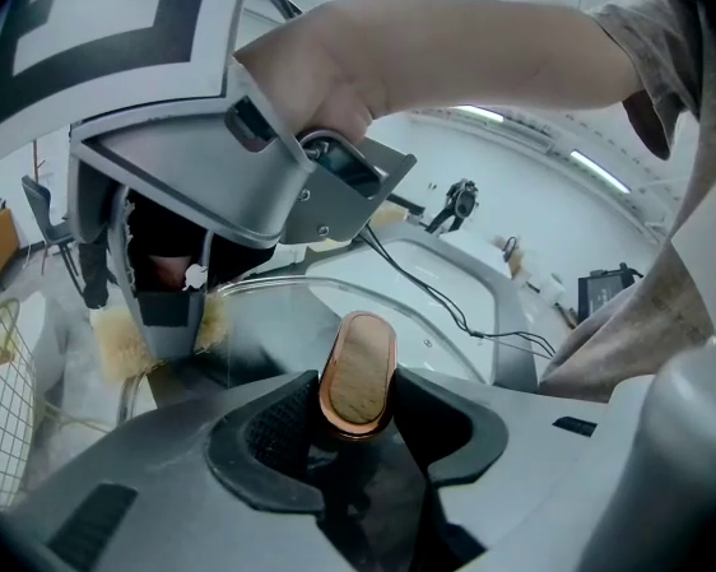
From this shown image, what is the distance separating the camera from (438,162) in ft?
12.691

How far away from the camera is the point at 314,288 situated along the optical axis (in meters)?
0.241

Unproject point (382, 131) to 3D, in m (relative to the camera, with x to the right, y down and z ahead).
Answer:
(0.568, -3.443, 3.576)

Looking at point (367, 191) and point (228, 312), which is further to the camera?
point (228, 312)

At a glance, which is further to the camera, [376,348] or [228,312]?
[228,312]

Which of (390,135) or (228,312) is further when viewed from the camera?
(390,135)

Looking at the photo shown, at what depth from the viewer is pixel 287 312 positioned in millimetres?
196

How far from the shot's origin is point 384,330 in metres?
0.102

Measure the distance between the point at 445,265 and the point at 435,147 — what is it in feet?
16.007

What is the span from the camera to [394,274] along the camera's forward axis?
0.353 meters

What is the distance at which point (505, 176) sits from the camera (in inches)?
119.75

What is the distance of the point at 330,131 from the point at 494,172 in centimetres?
477.8

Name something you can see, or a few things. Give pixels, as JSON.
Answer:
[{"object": "glass pot lid", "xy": [274, 314]}]

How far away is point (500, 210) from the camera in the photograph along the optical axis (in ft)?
10.922

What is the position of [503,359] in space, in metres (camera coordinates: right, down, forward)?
(0.214, 0.111, 0.238)

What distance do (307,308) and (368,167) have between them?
15.9cm

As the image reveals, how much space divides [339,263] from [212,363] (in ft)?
0.777

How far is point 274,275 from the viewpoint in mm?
238
